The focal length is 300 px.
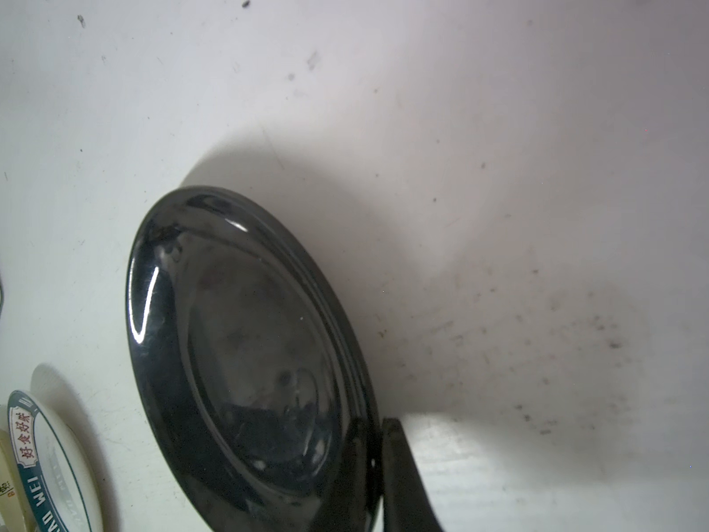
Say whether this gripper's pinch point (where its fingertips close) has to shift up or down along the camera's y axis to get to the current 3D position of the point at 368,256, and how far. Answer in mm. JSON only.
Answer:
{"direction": "up", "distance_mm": 53}

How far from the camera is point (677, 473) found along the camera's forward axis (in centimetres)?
7.0

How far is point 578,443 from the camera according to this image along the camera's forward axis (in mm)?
81

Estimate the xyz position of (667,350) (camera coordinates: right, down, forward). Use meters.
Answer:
(0.075, 0.019, 0.067)

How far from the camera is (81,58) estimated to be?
0.177m

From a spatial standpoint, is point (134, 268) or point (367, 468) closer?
point (367, 468)

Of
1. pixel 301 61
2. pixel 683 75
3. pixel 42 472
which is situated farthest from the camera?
pixel 42 472

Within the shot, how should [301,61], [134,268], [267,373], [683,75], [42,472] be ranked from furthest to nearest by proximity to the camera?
[42,472] → [134,268] → [267,373] → [301,61] → [683,75]

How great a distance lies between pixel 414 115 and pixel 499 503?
11.8 centimetres

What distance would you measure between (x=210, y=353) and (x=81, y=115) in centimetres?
16.1

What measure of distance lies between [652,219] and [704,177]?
0.011 meters

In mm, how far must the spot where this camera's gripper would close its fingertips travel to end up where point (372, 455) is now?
7

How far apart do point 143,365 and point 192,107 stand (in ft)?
0.437

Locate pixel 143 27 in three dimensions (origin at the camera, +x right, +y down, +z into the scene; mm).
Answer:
(-99, -105, 145)

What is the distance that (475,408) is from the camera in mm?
94

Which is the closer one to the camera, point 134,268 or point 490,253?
point 490,253

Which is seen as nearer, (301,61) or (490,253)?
(490,253)

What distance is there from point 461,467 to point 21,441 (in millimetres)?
457

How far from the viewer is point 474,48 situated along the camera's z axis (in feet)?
0.254

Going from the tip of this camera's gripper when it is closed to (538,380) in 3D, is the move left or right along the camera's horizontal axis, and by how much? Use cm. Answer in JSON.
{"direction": "right", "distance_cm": 4.7}

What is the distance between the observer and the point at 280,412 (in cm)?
12.9

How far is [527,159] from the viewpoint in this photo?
7.5 centimetres

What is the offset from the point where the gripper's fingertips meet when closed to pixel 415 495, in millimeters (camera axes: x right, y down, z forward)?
(8, -3, -30)

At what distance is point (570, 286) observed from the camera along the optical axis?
7.5 cm

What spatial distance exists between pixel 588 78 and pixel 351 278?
0.082m

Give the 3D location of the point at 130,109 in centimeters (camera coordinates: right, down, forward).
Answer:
(-11.6, -7.6, 16.0)

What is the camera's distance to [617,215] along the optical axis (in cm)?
6.8
